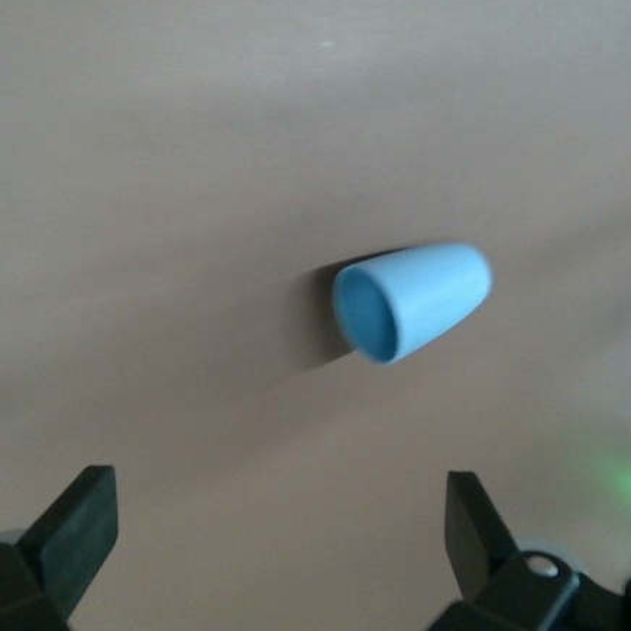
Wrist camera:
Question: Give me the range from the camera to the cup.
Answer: around 37.8 cm

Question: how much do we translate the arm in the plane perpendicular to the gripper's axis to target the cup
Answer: 6.7 cm right, then 3.7 cm up

